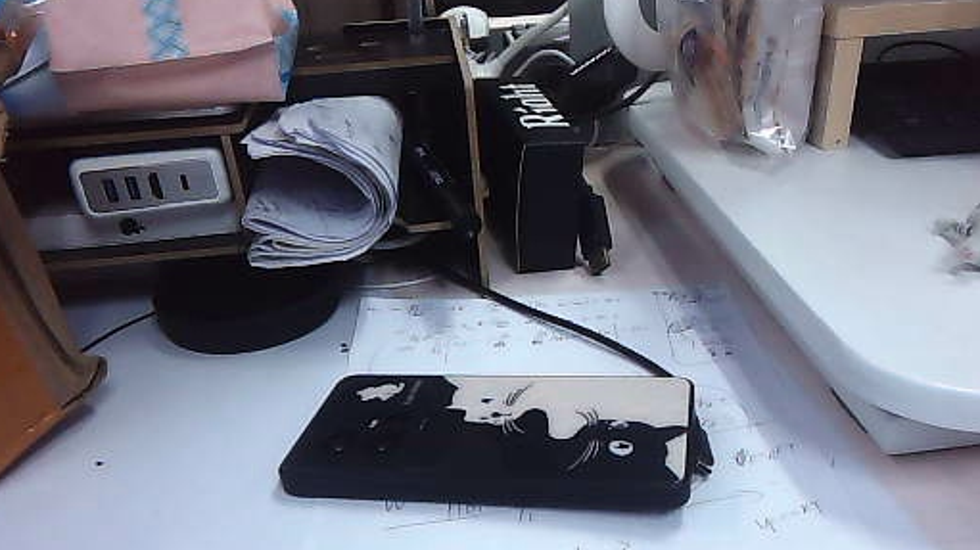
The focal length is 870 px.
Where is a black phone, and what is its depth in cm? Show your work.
Pixel: (495, 439)
Edges: (298, 440), (693, 443)
Size in the image = √((693 − 298)² + (443 − 440)²) = 395 px
Real size ≈ 16.6 cm
Depth = focal length × real size ÷ size in the image = 870 × 16.6 ÷ 395 = 36.6 cm
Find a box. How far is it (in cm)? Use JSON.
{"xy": [0, 372], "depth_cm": 36.8}
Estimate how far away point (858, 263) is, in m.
0.399
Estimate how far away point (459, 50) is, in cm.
52.2
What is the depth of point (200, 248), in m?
0.473
